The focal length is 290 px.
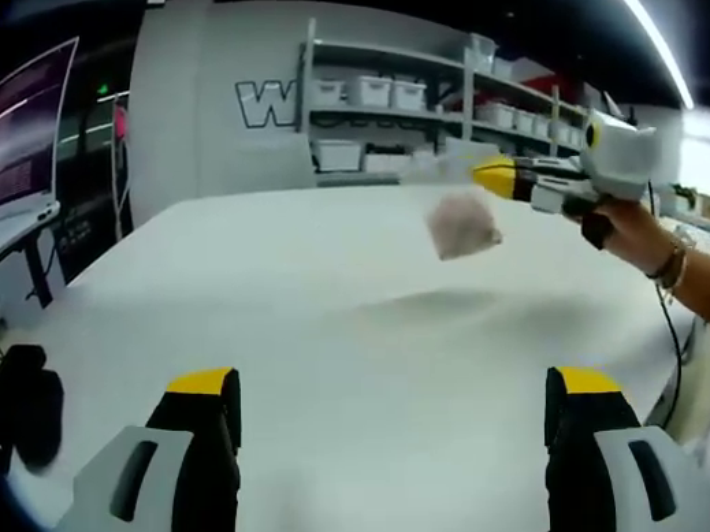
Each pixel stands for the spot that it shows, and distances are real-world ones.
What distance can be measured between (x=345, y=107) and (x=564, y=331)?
2277 mm

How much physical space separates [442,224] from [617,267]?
1.269 feet

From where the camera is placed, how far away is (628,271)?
0.34m

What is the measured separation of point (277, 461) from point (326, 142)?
8.346ft

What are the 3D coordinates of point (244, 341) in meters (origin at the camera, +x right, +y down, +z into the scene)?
(-0.101, 0.068, 0.244)

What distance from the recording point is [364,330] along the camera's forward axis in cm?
26.3

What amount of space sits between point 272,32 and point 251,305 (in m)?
3.06

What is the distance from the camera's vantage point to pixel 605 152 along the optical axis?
0.17 meters

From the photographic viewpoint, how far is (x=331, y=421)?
0.547ft

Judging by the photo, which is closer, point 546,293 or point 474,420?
point 474,420

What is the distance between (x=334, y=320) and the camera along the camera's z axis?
27.9 cm

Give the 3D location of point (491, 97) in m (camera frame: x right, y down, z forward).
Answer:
(1.683, -2.127, 2.919)

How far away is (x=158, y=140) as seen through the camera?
1.99 metres

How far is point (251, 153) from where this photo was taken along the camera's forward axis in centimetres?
134.7

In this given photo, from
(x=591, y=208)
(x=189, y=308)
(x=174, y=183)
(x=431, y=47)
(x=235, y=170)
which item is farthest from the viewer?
(x=431, y=47)

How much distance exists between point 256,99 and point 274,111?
0.745 ft

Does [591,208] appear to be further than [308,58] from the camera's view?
No

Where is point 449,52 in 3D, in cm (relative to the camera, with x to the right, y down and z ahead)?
(110.4, -266.6, 276.5)

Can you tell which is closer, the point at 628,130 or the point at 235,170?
the point at 628,130

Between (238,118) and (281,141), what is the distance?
1.42 metres

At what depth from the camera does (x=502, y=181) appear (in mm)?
246

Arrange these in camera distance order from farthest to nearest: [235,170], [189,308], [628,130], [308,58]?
[308,58]
[235,170]
[189,308]
[628,130]

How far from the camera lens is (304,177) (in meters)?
1.45
